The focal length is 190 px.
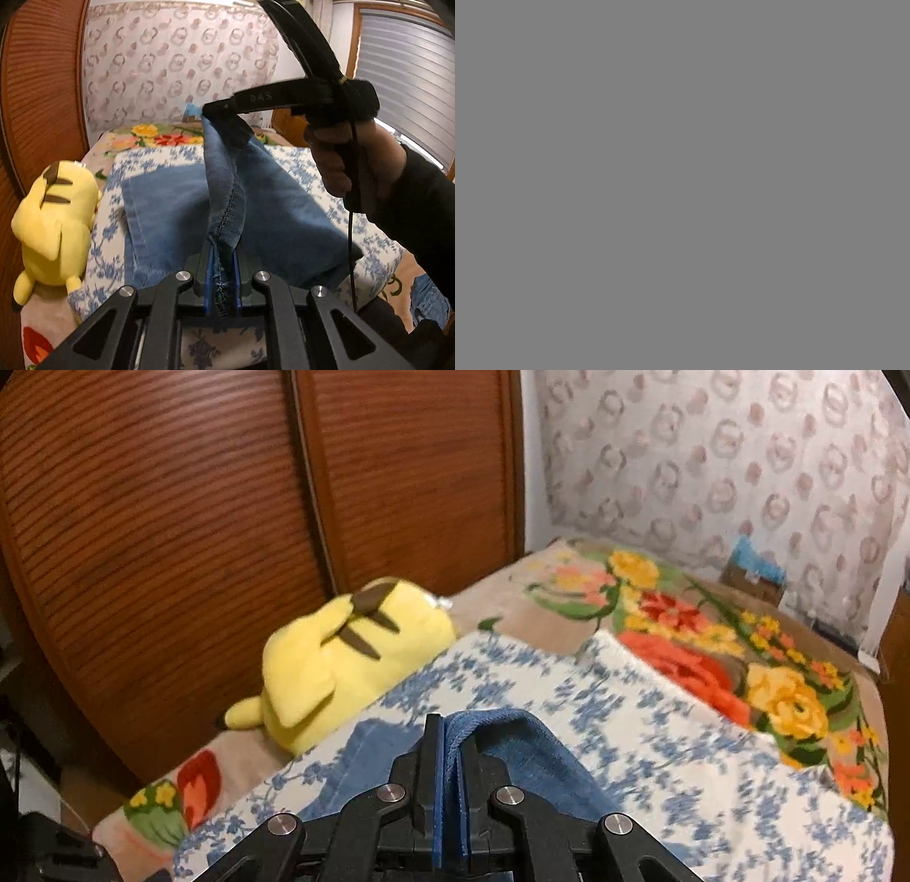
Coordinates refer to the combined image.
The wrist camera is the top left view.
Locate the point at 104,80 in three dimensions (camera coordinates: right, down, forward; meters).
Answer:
(-1.293, -1.132, 1.423)

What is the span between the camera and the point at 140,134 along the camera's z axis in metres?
1.165

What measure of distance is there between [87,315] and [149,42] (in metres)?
2.151

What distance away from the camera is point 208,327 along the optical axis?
0.155m

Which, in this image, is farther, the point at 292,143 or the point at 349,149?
the point at 292,143

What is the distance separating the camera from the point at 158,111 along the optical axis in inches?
73.94

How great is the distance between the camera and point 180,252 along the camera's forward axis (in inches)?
8.19

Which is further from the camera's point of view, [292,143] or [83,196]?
[292,143]

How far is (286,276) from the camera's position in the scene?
0.173 meters

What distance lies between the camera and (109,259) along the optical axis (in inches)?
7.66

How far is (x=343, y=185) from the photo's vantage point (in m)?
0.155

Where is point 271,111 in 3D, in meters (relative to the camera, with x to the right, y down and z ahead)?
(0.593, -0.993, 2.329)

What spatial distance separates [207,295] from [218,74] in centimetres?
220.5

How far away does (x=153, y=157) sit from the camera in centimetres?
41.6

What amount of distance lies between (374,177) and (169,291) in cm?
18.9

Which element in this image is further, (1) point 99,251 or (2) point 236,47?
(2) point 236,47

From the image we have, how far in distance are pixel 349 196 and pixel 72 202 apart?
1.985 ft

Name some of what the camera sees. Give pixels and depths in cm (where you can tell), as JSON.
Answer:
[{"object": "yellow plush toy", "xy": [54, 225]}, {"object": "blue-flowered white cloth", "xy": [297, 164], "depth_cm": 49.7}]
